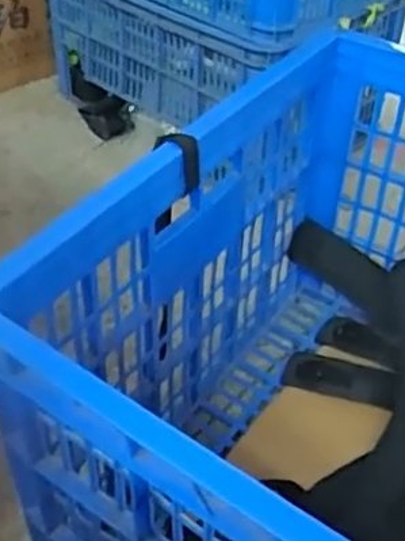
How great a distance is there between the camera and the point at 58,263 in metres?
0.636

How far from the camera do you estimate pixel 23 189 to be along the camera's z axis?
53.00 inches

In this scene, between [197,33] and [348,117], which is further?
[197,33]

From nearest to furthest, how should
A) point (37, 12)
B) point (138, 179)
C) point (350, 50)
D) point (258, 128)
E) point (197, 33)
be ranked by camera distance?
point (138, 179) < point (258, 128) < point (350, 50) < point (197, 33) < point (37, 12)

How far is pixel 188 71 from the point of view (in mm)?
1281

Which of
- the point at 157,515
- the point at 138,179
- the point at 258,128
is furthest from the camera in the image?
the point at 258,128

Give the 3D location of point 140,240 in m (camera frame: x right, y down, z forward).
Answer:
(-0.060, -0.029, 0.727)

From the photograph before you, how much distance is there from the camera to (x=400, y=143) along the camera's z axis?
0.953 meters

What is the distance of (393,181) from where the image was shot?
97.8cm

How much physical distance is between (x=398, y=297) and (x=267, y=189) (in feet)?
0.834

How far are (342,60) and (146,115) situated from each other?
1.743 ft

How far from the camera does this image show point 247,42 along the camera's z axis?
44.78 inches

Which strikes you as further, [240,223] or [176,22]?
[176,22]

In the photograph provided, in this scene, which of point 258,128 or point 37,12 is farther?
point 37,12

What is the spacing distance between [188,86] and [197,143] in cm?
58.8

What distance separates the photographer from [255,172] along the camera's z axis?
2.861ft

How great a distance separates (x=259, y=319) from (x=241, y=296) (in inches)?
4.27

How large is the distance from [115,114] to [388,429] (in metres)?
0.795

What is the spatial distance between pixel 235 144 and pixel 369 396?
0.391m

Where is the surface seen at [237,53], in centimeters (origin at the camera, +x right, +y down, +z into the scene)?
(5.4, -33.7, 116.4)

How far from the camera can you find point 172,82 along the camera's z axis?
131.4cm

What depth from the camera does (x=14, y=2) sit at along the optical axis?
147.3 cm

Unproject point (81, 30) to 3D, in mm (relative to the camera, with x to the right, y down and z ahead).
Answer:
(-230, -459, 1420)
